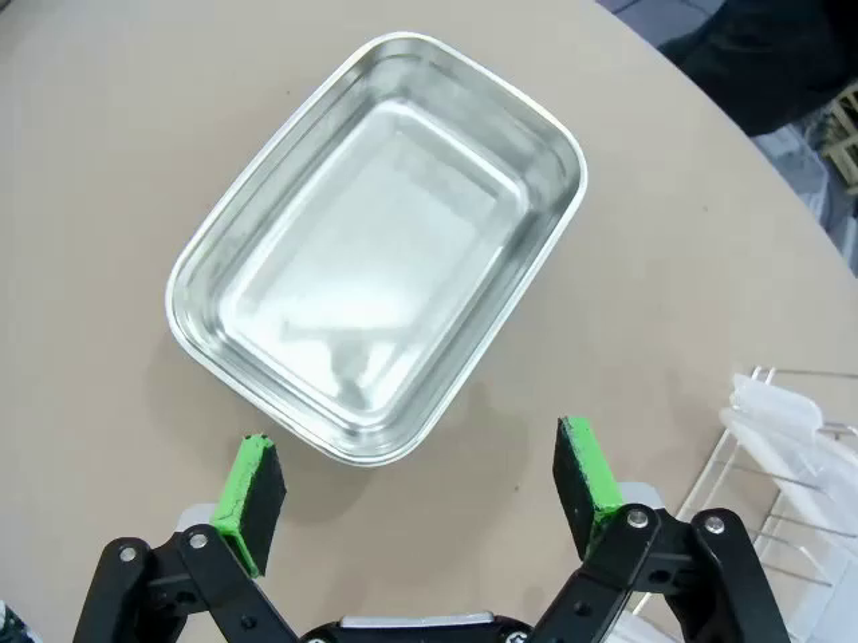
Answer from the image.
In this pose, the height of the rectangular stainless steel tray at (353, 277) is 5.6 cm.
